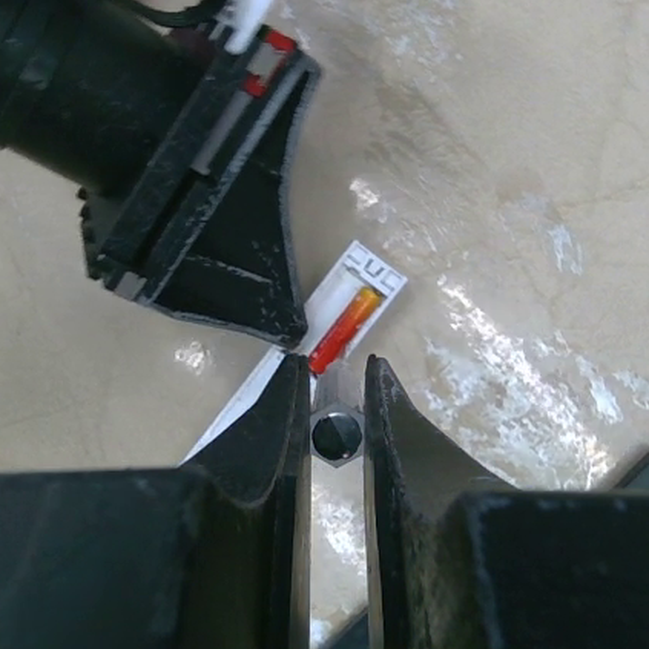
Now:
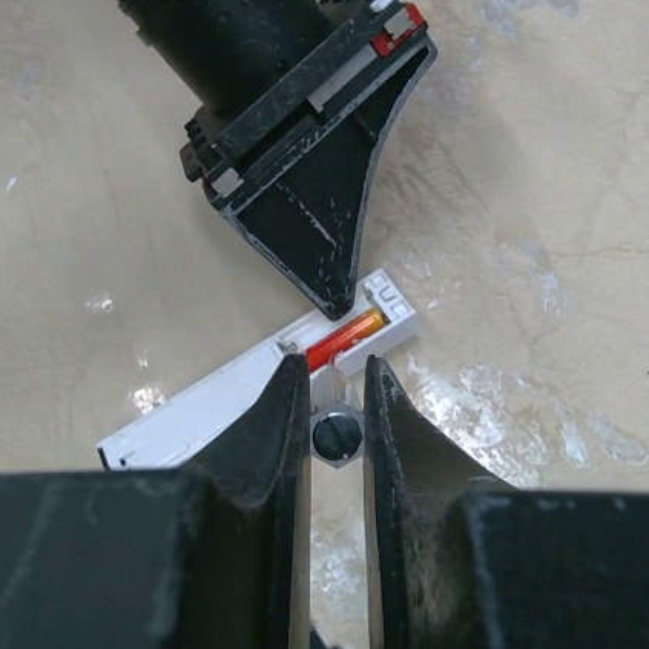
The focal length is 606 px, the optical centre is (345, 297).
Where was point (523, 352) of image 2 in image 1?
[543, 315]
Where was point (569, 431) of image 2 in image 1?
[599, 389]
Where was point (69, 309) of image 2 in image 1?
[75, 346]
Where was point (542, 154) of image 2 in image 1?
[536, 93]
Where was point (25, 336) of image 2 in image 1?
[39, 381]
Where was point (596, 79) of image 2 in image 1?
out of view
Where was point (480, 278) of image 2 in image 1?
[488, 244]
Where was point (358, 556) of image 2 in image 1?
hidden
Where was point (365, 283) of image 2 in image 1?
moved
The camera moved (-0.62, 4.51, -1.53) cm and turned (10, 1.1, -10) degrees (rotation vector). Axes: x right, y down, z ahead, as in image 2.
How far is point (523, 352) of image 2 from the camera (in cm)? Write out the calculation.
Same point in image 1: (543, 315)
Lens distortion: small
Without the rotation = (543, 315) rotated by (-10, -1.1, 10) degrees = (520, 456)
Shift in y = 456 - 352 = 104 px
Pixels from centre = 456 - 297 = 159 px
Depth = (focal length × move down - pixels from centre × move ahead) / shift = (606 × 4.51 - 159 × (-1.53)) / 104 = (2733.06 - (-243.27)) / 104 = 2976.33 / 104 = 28.6 cm
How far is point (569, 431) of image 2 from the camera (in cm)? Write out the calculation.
Same point in image 1: (599, 389)
Lens distortion: small
Without the rotation = (599, 389) rotated by (-10, -1.1, 10) degrees = (568, 544)
Shift in y = 544 - 431 = 113 px
Pixels from centre = 544 - 297 = 247 px
Depth = (focal length × move down - pixels from centre × move ahead) / shift = (606 × 4.51 - 247 × (-1.53)) / 113 = (2733.06 - (-377.91)) / 113 = 3110.97 / 113 = 27.5 cm
